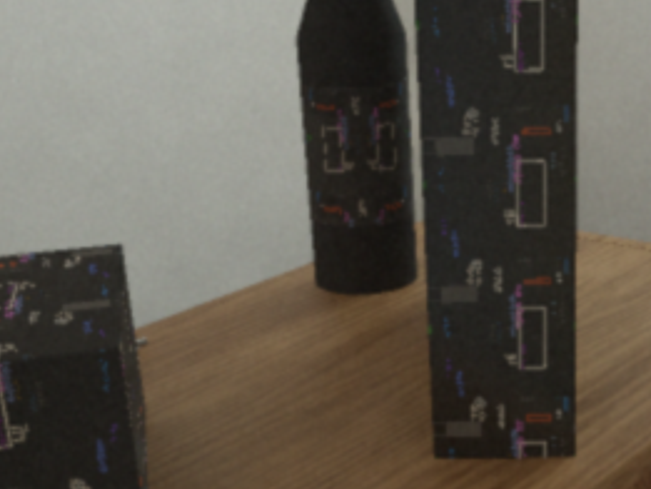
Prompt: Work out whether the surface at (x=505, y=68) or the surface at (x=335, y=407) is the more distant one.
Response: The surface at (x=335, y=407) sits farther back.

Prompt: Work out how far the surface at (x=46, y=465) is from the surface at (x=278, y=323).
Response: Somewhere around 24.0 cm.

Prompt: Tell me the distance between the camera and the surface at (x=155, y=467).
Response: 47.9 cm or so.

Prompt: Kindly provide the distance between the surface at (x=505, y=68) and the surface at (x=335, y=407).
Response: Roughly 17.9 cm.

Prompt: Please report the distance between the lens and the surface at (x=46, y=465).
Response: It's about 40.3 cm away.

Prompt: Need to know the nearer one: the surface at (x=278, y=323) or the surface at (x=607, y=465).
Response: The surface at (x=607, y=465) is in front.

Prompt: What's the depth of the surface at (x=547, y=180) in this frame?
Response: I'd estimate 42.7 cm.

